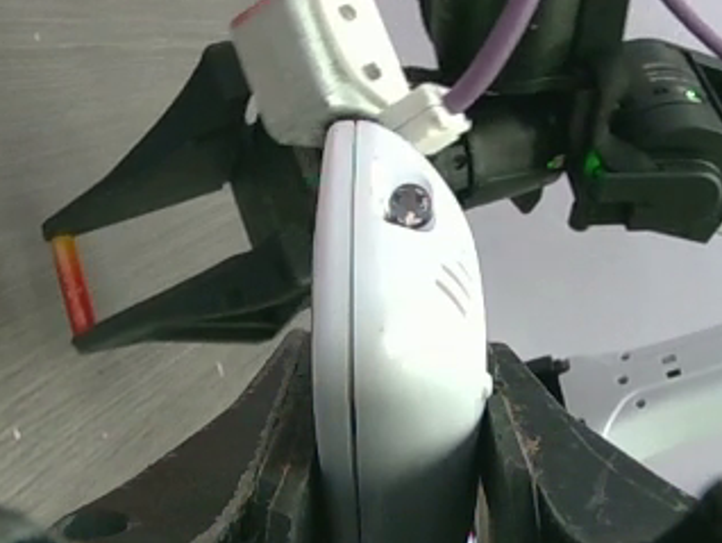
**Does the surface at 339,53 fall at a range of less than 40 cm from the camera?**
yes

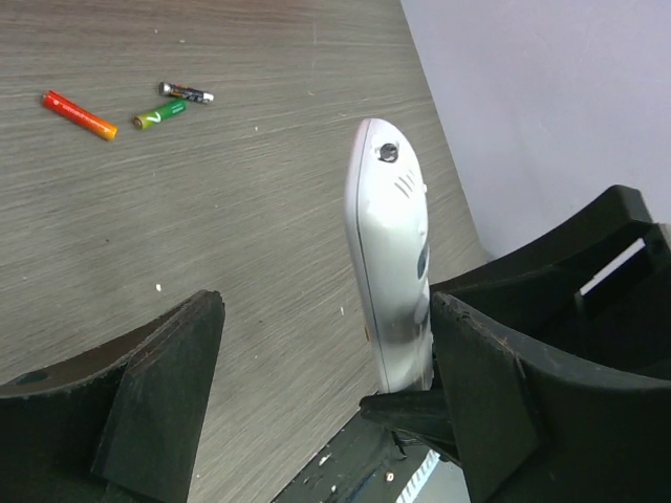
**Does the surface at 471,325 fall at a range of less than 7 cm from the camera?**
no

